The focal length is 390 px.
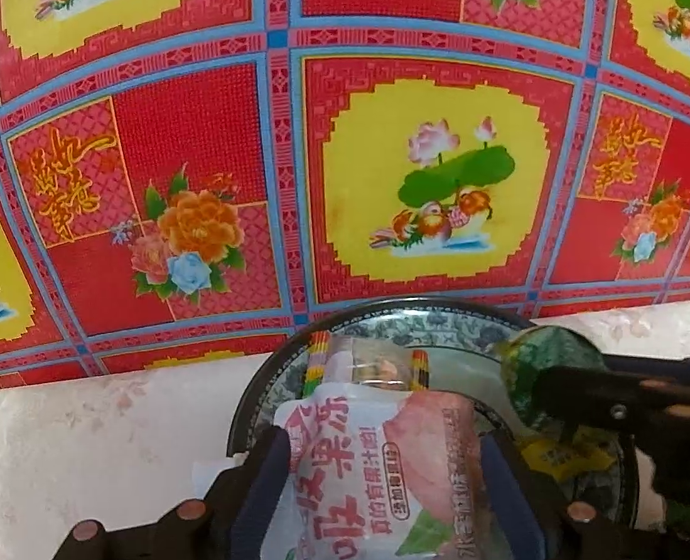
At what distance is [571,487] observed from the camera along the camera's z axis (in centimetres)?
12.4

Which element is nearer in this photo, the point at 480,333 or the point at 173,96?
the point at 173,96

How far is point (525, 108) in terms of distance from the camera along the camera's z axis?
157 mm

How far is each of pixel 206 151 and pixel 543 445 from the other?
18.8cm

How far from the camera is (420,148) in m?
0.167

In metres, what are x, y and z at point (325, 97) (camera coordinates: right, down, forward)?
(-0.010, -0.077, 0.149)

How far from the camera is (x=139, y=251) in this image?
177 mm

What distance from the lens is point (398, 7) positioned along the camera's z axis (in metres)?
0.127

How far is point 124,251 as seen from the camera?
0.175 meters

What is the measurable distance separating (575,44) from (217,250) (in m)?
0.204

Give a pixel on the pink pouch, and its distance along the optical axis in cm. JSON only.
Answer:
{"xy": [381, 483], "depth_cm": 10.5}

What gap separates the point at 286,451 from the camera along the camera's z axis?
0.350 feet

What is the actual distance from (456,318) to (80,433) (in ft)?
0.715

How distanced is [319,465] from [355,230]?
116mm

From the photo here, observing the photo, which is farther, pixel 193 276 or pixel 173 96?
pixel 193 276

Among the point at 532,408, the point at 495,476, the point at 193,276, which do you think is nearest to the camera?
the point at 495,476

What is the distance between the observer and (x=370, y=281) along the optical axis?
20.9 centimetres

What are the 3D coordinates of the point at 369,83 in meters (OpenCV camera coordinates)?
(0.008, -0.083, 0.147)
